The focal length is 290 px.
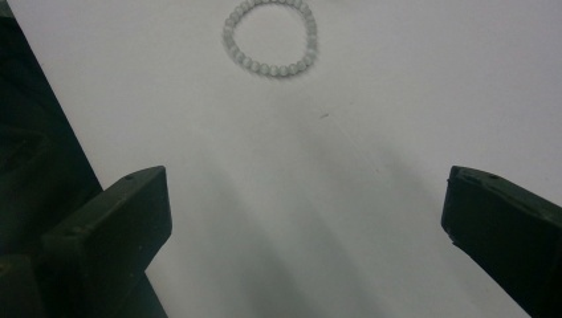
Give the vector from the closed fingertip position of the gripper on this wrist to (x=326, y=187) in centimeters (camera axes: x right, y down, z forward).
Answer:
(1.5, 0.6, 3.7)

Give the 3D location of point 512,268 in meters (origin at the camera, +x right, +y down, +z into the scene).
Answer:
(0.057, 0.027, 0.070)

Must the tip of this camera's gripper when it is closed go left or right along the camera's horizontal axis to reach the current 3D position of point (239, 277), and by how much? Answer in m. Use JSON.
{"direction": "left", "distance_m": 0.028}

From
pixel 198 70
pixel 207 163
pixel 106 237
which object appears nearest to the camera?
pixel 106 237

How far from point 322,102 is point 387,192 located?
0.202 ft

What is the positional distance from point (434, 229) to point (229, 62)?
0.146 meters

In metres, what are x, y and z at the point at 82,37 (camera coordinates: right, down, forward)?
(-0.122, -0.075, 0.176)

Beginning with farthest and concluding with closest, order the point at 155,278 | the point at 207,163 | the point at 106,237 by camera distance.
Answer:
the point at 207,163
the point at 155,278
the point at 106,237

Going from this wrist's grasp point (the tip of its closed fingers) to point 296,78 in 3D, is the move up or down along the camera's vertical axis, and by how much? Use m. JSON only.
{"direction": "up", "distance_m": 0.056}

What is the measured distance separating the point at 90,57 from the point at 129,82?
31 mm

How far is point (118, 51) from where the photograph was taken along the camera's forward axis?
174 mm

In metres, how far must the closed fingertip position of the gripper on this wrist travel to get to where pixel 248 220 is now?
0.044

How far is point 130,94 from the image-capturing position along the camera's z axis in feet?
0.536

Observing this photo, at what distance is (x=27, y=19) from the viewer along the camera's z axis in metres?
0.180

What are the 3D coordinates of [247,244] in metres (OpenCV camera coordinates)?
(-0.016, 0.041, 0.137)

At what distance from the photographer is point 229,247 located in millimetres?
137

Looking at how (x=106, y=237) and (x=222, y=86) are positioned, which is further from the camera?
(x=222, y=86)

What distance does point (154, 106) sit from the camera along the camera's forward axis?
16.1cm

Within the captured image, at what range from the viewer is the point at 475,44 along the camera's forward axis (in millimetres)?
188

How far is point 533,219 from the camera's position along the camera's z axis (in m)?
0.064

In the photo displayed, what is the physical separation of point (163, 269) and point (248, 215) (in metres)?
0.046

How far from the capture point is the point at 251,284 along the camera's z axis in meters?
0.131

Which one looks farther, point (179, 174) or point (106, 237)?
point (179, 174)

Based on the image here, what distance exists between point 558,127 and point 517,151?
33 millimetres

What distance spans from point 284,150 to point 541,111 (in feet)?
0.513

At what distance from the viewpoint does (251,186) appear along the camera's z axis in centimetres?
14.7

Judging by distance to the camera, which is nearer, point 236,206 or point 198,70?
point 236,206
